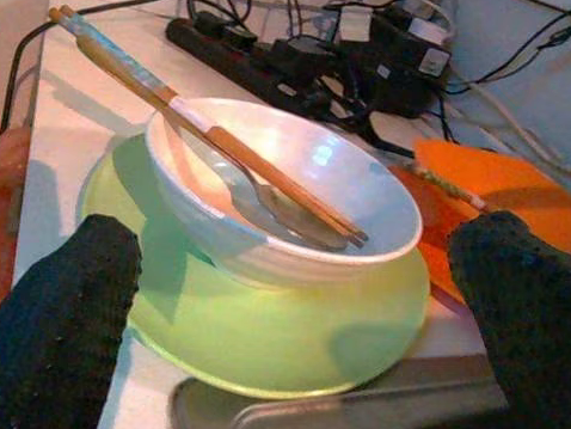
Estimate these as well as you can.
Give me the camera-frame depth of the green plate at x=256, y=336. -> 23.2 cm or so.
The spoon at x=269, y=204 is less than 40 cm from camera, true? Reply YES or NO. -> YES
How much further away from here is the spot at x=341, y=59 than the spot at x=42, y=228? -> Roughly 35.0 cm farther from the camera.
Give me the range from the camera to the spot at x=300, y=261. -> 20.4 cm or so.
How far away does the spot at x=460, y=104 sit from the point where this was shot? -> 65.0 cm.
